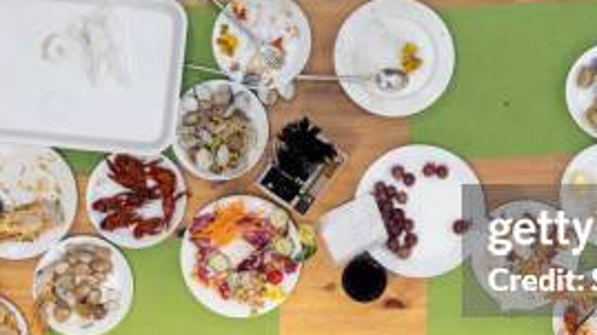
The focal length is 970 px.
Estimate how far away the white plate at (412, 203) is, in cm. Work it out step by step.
Edges: (421, 143), (421, 279)
Real span ≈ 29.0 cm
Span in pixels = 279 - 143 = 136 px
Distance = focal length · real span / span in pixels = 970 · 29.0 / 136 = 206.8 cm
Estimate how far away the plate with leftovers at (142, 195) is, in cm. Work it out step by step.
Edges: (84, 200), (187, 200)
Real span ≈ 22.3 cm
Span in pixels = 187 - 84 = 103 px
Distance = focal length · real span / span in pixels = 970 · 22.3 / 103 = 210.0 cm
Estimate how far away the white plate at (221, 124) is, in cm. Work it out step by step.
Edges: (220, 78), (220, 182)
Real span ≈ 22.6 cm
Span in pixels = 182 - 78 = 104 px
Distance = focal length · real span / span in pixels = 970 · 22.6 / 104 = 210.8 cm
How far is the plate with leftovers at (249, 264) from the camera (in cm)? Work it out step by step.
Edges: (241, 195), (241, 319)
Real span ≈ 26.4 cm
Span in pixels = 319 - 195 = 124 px
Distance = focal length · real span / span in pixels = 970 · 26.4 / 124 = 206.5 cm
